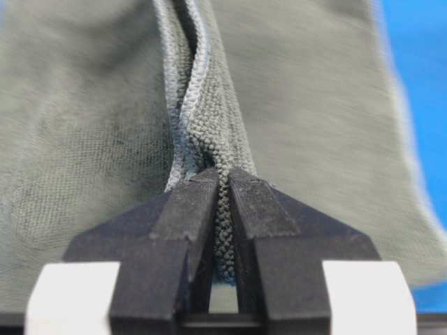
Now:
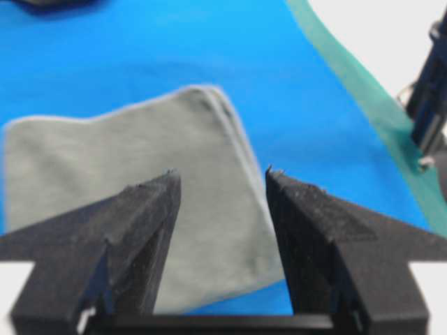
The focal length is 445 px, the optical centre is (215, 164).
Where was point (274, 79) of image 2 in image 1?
out of view
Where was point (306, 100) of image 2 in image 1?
out of view
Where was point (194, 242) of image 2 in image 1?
[309, 143]
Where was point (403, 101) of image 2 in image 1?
out of view
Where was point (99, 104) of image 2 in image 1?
out of view
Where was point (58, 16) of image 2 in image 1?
out of view
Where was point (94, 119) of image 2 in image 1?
out of view
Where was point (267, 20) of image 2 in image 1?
out of view
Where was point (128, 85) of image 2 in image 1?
out of view
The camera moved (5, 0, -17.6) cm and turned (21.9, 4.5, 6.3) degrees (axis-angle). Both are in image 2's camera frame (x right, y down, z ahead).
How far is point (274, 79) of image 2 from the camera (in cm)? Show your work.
Same point in image 1: out of view, so can't triangulate
Depth: about 50.6 cm
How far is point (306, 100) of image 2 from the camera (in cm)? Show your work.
Same point in image 1: out of view, so can't triangulate
Depth: about 48.4 cm
